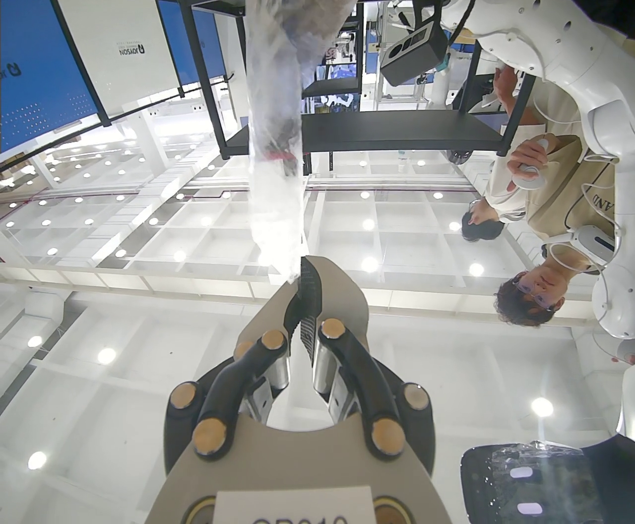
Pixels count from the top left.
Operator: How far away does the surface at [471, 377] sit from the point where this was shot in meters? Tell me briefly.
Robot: Its depth is about 3.26 m.
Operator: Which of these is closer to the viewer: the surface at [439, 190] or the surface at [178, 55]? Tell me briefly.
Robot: The closer one is the surface at [178, 55].
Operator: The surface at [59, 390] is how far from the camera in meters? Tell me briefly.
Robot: Depth: 4.05 m.
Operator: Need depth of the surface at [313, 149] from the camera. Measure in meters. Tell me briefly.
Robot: It's about 0.66 m away.
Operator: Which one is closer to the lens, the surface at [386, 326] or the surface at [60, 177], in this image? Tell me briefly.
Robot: The closer one is the surface at [386, 326].
